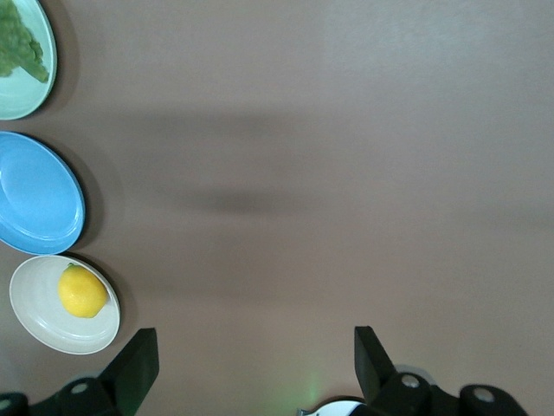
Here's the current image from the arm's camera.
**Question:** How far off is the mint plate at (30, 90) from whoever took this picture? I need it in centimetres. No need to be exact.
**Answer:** about 45 centimetres

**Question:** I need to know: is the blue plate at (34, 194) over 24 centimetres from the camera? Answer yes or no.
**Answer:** yes

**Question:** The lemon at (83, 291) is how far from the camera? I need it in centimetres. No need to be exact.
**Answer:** about 51 centimetres

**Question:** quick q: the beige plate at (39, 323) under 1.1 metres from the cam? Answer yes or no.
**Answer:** yes

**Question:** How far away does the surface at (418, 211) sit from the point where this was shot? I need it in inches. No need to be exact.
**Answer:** about 17 inches

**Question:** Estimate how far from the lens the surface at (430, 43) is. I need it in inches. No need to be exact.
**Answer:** about 14 inches

